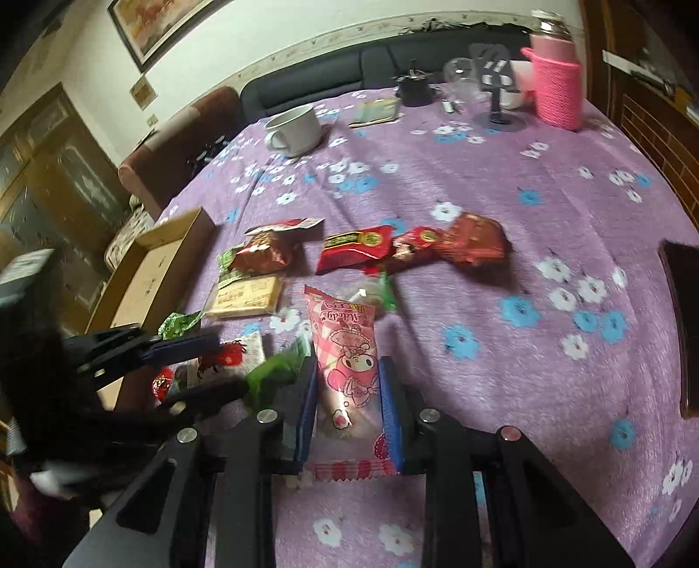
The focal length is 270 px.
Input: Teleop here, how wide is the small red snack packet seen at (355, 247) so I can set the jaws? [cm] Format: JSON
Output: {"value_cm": 2.6}
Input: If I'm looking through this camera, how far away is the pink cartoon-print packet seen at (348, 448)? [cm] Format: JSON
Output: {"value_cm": 8.9}
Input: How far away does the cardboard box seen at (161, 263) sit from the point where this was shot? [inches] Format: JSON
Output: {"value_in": 13.3}
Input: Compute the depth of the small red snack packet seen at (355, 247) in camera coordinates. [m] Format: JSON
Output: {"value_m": 0.197}
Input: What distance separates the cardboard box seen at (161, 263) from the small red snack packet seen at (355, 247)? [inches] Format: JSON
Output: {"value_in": 12.7}
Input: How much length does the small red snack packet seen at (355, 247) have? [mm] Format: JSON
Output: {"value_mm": 57}
